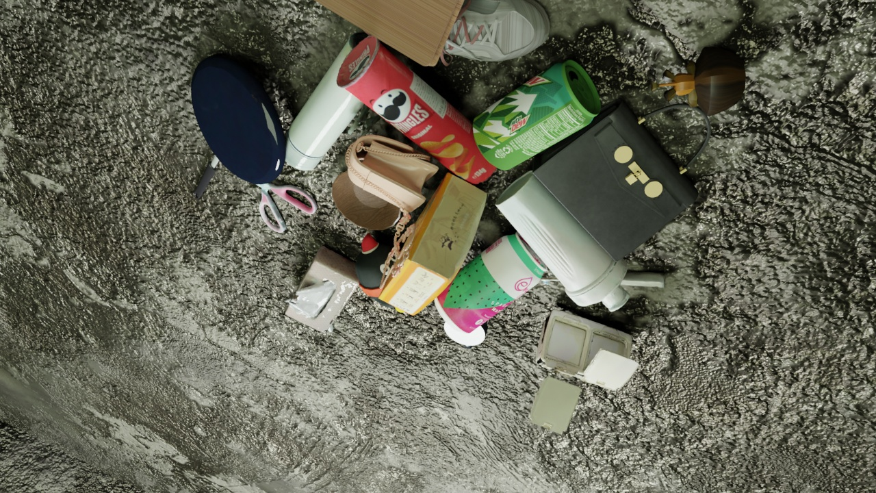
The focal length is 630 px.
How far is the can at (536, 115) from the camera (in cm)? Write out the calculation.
Edges: (479, 150), (592, 81)
True span across the line of sight ≈ 16.5 cm
Span in pixels = √((592 - 479)² + (150 - 81)²) = 132 px
Distance = focal length × true span / span in pixels = 630 × 16.5 / 132 = 78.8 cm
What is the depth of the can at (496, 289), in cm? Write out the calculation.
Edges: (442, 317), (531, 249)
True span across the line of sight ≈ 17.0 cm
Span in pixels = √((531 - 442)² + (317 - 249)²) = 112 px
Distance = focal length × true span / span in pixels = 630 × 17.0 / 112 = 95.6 cm
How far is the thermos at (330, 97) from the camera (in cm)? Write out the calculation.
Edges: (366, 35), (285, 154)
True span across the line of sight ≈ 20.1 cm
Span in pixels = √((366 - 285)² + (154 - 35)²) = 144 px
Distance = focal length × true span / span in pixels = 630 × 20.1 / 144 = 87.9 cm
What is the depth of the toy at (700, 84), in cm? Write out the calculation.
Edges: (652, 84), (745, 84)
True span across the line of sight ≈ 10.4 cm
Span in pixels = 745 - 652 = 93 px
Distance = focal length × true span / span in pixels = 630 × 10.4 / 93 = 70.5 cm
